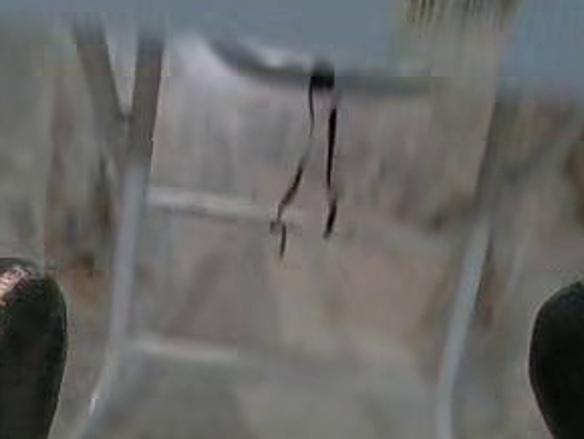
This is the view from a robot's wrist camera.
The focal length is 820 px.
Query: distance point 180,345 and point 492,27
Use inches. Leave out the unit.
Result: 33
Query: Camera distance of point 407,53? Use inches. Leave out the unit.
Result: 8
Query: Is the distance from the camera to point 111,143 greater than the distance to point 562,17? True or false?
Result: True
Query: Work out whether point 97,61 or point 180,345 is the more distant one.
Result: point 180,345
Query: Next, the distance between point 111,143 and point 407,53. Use inches. Leave out the unit.
Result: 26
